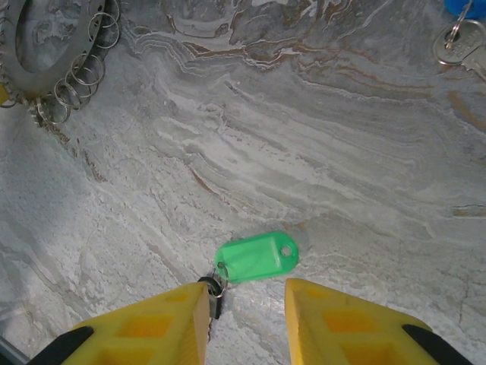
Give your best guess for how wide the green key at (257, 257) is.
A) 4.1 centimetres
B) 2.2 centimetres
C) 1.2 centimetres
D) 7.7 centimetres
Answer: B
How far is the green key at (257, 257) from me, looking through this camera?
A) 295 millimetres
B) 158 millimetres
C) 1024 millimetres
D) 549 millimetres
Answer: B
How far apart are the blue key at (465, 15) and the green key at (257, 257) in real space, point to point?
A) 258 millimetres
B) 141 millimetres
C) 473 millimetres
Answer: B
